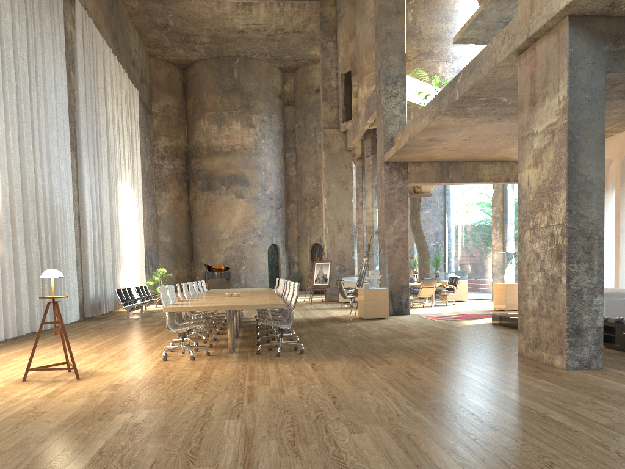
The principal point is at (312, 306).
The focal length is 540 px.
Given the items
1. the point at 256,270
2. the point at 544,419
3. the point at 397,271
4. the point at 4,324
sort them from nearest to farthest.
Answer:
the point at 544,419
the point at 4,324
the point at 397,271
the point at 256,270

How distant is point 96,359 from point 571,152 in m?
6.62

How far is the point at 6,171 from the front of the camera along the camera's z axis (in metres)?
9.92

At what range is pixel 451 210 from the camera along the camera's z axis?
3210cm

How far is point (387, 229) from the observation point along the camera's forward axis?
13496mm

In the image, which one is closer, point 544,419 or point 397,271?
point 544,419

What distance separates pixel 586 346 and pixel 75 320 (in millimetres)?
11746

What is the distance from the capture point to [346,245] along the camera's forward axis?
67.0ft

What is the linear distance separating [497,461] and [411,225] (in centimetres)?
1876

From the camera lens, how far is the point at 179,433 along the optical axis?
400 cm

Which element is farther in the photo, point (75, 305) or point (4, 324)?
point (75, 305)

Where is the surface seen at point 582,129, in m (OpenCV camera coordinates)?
(2.95, -1.94, 5.86)

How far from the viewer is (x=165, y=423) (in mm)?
4278

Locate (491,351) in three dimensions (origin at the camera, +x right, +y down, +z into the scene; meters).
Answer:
(2.49, 0.62, 7.49)

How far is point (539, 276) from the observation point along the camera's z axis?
6508 mm

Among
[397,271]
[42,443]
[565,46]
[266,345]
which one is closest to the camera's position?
[42,443]

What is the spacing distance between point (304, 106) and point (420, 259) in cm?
1123

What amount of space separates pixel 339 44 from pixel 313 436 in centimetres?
1919

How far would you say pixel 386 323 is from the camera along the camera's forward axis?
38.1 ft

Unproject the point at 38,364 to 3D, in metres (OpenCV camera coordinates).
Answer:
(-3.77, 0.79, 7.38)

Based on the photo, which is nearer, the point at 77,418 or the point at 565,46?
the point at 77,418

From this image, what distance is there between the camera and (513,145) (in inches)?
470

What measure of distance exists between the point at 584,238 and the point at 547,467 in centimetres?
366
